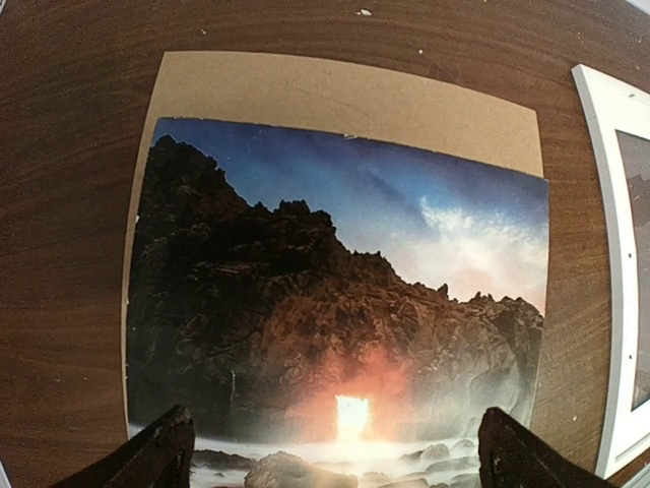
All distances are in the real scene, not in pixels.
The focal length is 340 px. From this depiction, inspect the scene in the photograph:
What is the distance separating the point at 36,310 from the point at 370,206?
9.62 inches

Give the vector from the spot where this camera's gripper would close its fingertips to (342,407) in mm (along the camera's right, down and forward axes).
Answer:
(5, 44, 110)

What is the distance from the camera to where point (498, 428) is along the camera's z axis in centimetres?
8.1

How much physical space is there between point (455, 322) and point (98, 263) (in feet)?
0.789

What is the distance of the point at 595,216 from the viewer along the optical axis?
0.251 m

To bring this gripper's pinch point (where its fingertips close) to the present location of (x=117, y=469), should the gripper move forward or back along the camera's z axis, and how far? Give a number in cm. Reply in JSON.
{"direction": "back", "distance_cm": 3.8}

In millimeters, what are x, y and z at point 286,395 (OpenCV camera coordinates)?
(-29, 88, 198)

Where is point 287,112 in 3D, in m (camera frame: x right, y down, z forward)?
(-0.030, -0.093, 0.210)

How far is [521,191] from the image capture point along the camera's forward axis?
0.769 feet

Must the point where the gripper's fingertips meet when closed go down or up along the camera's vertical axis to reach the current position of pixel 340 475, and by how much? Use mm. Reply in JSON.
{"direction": "down", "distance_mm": 97}

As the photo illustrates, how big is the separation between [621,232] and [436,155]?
0.665 ft

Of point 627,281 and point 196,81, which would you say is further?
point 627,281

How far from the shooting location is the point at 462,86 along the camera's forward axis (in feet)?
0.771

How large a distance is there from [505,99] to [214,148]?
0.231 metres

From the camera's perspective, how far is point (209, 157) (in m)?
0.200

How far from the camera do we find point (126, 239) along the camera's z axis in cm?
18.9

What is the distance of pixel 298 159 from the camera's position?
20.9cm

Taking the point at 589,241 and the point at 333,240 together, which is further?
the point at 589,241

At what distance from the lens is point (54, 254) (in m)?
0.180

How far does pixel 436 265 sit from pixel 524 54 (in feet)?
0.751

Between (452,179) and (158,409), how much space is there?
0.820 feet

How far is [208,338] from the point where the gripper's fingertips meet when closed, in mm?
126

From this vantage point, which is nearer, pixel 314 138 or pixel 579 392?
pixel 314 138

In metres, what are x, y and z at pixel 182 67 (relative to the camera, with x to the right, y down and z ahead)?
(-0.106, -0.131, 0.201)

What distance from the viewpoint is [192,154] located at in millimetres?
198
